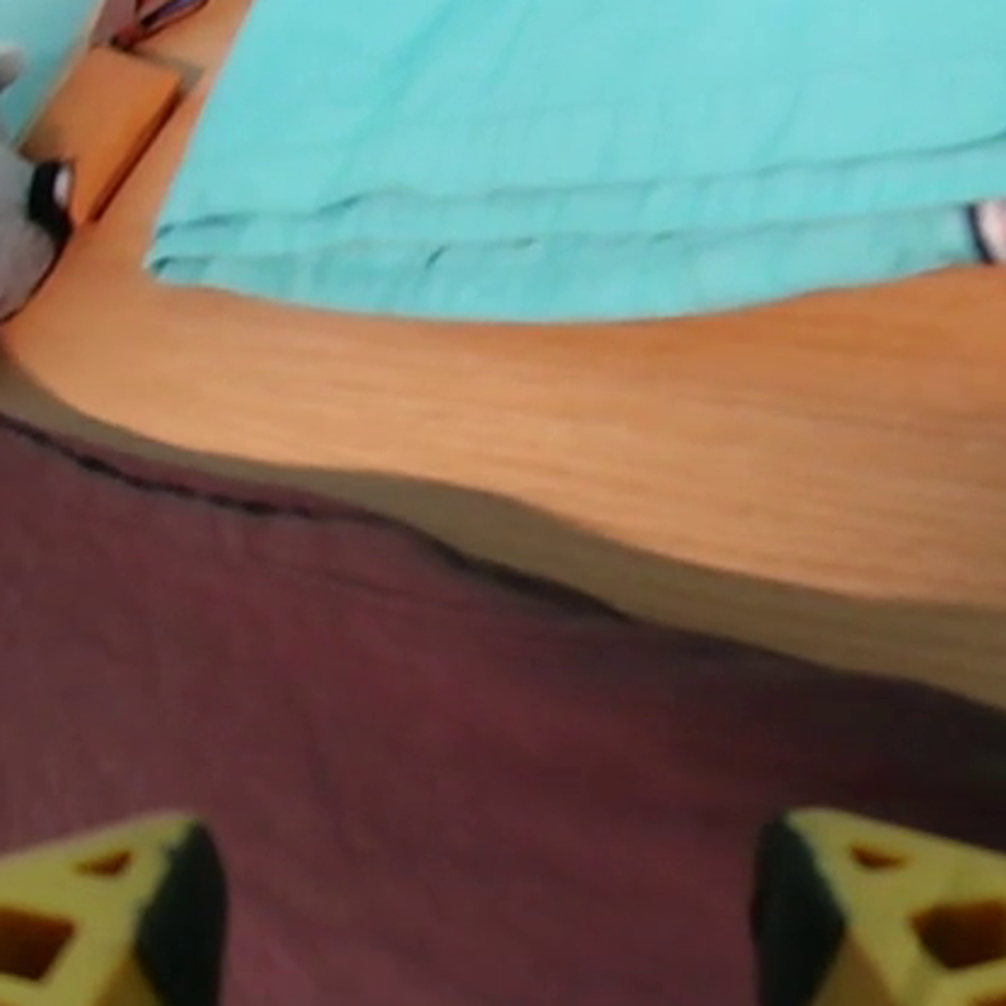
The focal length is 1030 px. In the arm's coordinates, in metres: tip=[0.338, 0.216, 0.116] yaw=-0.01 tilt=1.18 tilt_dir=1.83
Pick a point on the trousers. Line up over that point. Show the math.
Trousers: pixel (467, 762)
Where the gripper would land: (815, 908)
Offset right in the picture ~ -0.065 m
Offset up in the picture ~ 0.036 m
Picture right, in the arm's axes = (cos(yaw), sin(yaw)) = (cos(-0.01), sin(-0.01)) = (1.000, -0.010)
Picture up, in the arm's axes = (-sin(yaw), cos(yaw)) = (0.010, 1.000)
Move = offset right * picture right + offset up * picture up = -0.065 * (1.000, -0.010) + 0.036 * (0.010, 1.000) = (-0.065, 0.037) m
New position = tip + move = (0.338, 0.216) + (-0.065, 0.037) = (0.273, 0.253) m
Length of the move = sqrt((-0.065)**2 + 0.037**2) = 0.075 m
Lined up already (within 0.02 m)? 0.075 >= 0.02, so no
